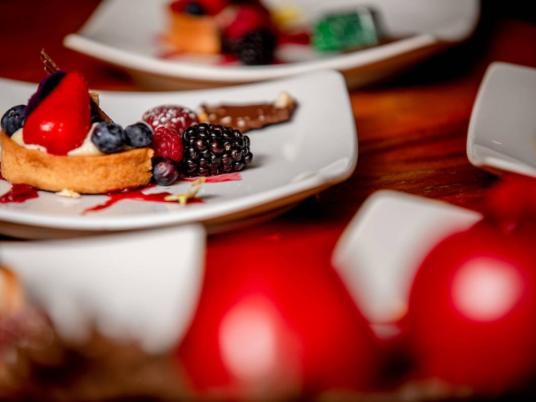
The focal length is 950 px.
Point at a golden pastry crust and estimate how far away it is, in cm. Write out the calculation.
Pixel: (74, 169)
Edge pixels: (1, 164), (150, 173)
Size in the image = sqrt((150 - 1)^2 + (173 - 164)^2) = 149 px
Actual size: about 6.8 cm
Depth = focal length * actual size / size in the image = 950 * 6.8 / 149 = 43.4 cm
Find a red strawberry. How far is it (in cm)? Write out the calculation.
Pixel: (61, 117)
Edge pixels: (44, 146), (83, 79)
Size in the image = sqrt((83 - 44)^2 + (146 - 79)^2) = 78 px
Actual size: about 3.6 cm
Depth = focal length * actual size / size in the image = 950 * 3.6 / 78 = 43.8 cm
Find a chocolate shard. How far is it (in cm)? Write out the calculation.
Pixel: (250, 114)
Edge pixels: (199, 118), (295, 107)
Size in the image = sqrt((295 - 199)^2 + (118 - 107)^2) = 97 px
Actual size: about 5.1 cm
Depth = focal length * actual size / size in the image = 950 * 5.1 / 97 = 49.9 cm
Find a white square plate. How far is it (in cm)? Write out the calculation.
Pixel: (392, 250)
Edge pixels: (355, 301), (429, 199)
Size in the image = sqrt((429 - 355)^2 + (301 - 199)^2) = 126 px
Actual size: about 4.4 cm
Depth = focal length * actual size / size in the image = 950 * 4.4 / 126 = 33.2 cm
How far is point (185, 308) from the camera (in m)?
0.314
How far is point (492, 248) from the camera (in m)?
0.315
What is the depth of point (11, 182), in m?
0.440
